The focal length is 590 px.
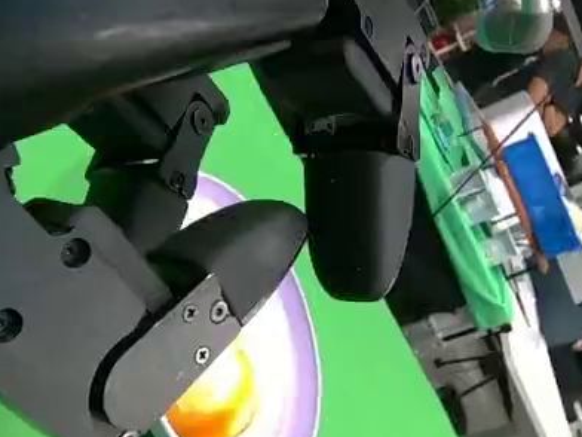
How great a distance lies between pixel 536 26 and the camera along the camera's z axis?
1.518m

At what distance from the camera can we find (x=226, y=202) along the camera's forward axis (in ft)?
1.428

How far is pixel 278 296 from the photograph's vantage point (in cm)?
45.4

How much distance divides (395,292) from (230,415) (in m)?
0.797

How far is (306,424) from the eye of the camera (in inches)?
15.72

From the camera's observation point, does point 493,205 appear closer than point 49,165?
No

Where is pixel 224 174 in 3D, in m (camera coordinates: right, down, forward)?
(-0.053, -0.036, 0.481)

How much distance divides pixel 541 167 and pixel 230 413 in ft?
2.955

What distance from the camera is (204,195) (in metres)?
0.412

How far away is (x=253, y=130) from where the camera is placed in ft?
1.863

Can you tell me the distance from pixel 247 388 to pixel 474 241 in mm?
781

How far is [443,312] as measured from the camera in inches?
41.99

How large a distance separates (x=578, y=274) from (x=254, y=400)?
1.217 metres

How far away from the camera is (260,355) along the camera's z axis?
41.0 centimetres

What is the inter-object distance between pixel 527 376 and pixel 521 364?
0.039 meters

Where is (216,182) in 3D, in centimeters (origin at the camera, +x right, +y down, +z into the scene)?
(-5.2, -2.6, 41.7)

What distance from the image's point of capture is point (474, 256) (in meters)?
1.014

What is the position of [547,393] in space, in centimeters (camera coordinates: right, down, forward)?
(63.6, 43.6, 142.8)

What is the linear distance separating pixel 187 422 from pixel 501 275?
92.9cm
